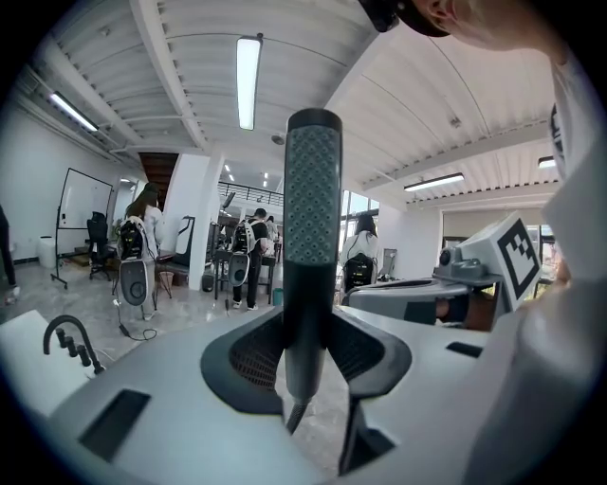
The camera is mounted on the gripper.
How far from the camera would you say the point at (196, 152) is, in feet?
approx. 7.3 ft

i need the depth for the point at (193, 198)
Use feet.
approx. 9.0 ft

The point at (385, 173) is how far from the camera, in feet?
approx. 8.6 ft

